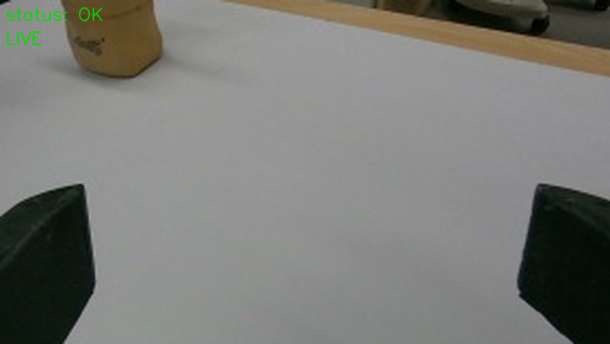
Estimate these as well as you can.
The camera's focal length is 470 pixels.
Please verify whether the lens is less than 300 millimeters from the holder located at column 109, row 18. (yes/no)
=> no
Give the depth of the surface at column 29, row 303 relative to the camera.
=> 65 millimeters
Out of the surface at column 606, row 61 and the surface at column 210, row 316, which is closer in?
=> the surface at column 210, row 316
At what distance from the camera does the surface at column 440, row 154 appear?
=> 322 millimeters
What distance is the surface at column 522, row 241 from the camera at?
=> 265 millimeters
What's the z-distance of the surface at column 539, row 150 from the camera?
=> 324 millimeters
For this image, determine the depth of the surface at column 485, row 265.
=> 253 millimeters
